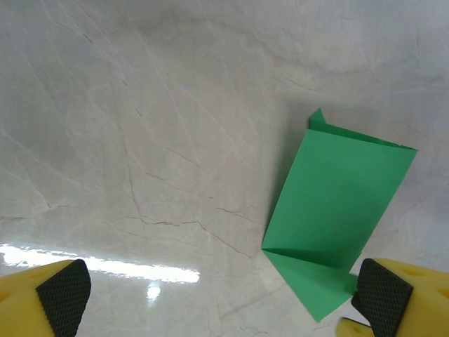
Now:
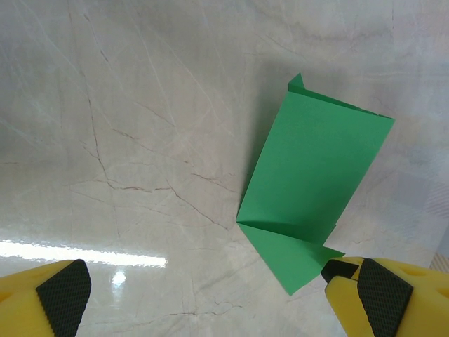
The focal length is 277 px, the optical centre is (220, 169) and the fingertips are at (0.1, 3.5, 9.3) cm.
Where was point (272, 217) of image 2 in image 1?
[296, 245]
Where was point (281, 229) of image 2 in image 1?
[306, 256]
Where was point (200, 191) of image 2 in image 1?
[224, 223]
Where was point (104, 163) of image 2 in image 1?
[138, 202]
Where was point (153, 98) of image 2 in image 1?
[180, 144]
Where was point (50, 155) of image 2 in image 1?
[94, 198]
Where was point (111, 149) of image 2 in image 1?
[144, 190]
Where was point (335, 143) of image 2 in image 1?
[356, 176]
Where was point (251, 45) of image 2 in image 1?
[270, 88]
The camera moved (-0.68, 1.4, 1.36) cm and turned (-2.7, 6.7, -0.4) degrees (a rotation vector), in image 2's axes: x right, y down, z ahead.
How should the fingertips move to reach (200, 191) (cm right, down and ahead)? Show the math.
Same point in image 1: (224, 223)
Lens distortion: small
Corrected for the turn = (224, 223) rotated by (2.7, -6.7, 0.4) degrees = (191, 210)
Disparity in y = 210 - 191 = 19 px
Pixels from centre = 210 - 169 = 41 px
Depth = (focal length · move down - pixels from centre · move ahead) / disparity = (277 · 1.4 - 41 · 1.36) / 19 = (387.8 - 55.76) / 19 = 332.04 / 19 = 17.5 cm
Right of the camera = (x - centre x) · depth / focal length = (200 - 220) · 17.5 / 277 = -1.3 cm
Down from the camera = (y - centre y) · depth / focal length = (191 - 169) · 17.5 / 277 = 1.4 cm
From the fingertips = (right, down, depth) - fingertips = (-1.3, 1.4, 17.5) - (0.1, 3.5, 9.3) = (-1.4, -2.1, 8.2) cm
Between the fingers? no
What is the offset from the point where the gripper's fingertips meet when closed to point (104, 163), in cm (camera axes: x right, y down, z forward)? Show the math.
Same point in image 1: (138, 202)
Lens distortion: small
Corrected for the turn = (138, 202) rotated by (2.7, -6.7, 0.4) degrees = (102, 189)
Disparity in y = 189 - 163 = 26 px
Pixels from centre = 189 - 169 = 20 px
Depth = (focal length · move down - pixels from centre · move ahead) / disparity = (277 · 1.4 - 20 · 1.36) / 26 = (387.8 - 27.2) / 26 = 360.6 / 26 = 13.9 cm
Right of the camera = (x - centre x) · depth / focal length = (104 - 220) · 13.9 / 277 = -5.8 cm
Down from the camera = (y - centre y) · depth / focal length = (163 - 169) · 13.9 / 277 = -0.3 cm
From the fingertips = (right, down, depth) - fingertips = (-5.8, -0.3, 13.9) - (0.1, 3.5, 9.3) = (-5.9, -3.8, 4.6) cm
Between the fingers? no
